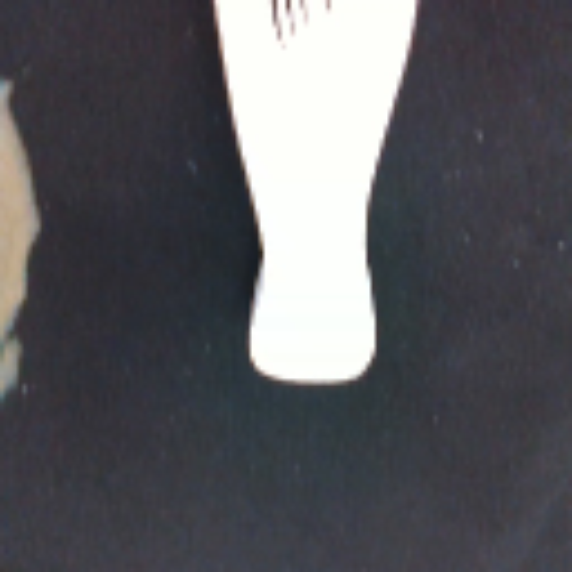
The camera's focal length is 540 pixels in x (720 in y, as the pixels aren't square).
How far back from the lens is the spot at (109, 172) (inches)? approximately 4.1 in
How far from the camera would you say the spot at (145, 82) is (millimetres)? approximately 99 mm
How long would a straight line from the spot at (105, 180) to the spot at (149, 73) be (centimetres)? approximately 1.9 cm
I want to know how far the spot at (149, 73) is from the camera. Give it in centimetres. approximately 9.8 cm
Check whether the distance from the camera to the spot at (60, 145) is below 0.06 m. no
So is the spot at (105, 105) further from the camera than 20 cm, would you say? no
